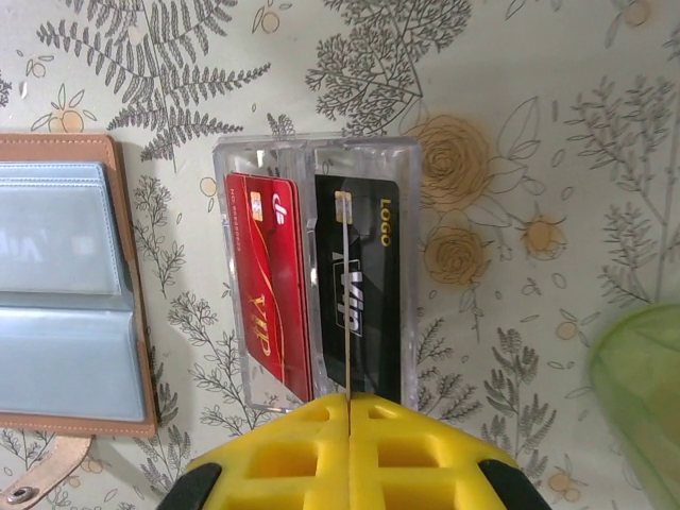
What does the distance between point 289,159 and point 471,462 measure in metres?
0.103

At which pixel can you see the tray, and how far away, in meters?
(228, 159), 0.178 meters

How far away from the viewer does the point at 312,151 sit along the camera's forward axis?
127mm

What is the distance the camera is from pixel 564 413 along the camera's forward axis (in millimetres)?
206

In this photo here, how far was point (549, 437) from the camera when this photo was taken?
211 millimetres

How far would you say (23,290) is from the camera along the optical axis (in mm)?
201

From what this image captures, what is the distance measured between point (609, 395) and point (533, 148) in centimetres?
10.6

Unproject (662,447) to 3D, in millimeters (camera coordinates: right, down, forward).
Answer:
(104, 63, 134)

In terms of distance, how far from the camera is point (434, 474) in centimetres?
5.9

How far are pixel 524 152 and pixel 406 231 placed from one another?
8.3cm

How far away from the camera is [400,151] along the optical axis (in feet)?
0.385

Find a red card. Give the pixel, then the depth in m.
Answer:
[271, 288], 0.163 m

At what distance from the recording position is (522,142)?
171mm

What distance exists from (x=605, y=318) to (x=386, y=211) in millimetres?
132

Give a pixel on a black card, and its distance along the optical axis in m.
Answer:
(372,281), 0.140 m

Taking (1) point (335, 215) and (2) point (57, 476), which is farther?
(2) point (57, 476)

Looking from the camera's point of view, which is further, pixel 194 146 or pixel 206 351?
pixel 206 351

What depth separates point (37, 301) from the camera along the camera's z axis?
0.202 m

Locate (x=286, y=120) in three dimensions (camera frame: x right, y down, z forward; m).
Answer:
(-0.024, -0.057, 0.177)

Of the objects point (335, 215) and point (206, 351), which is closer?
point (335, 215)
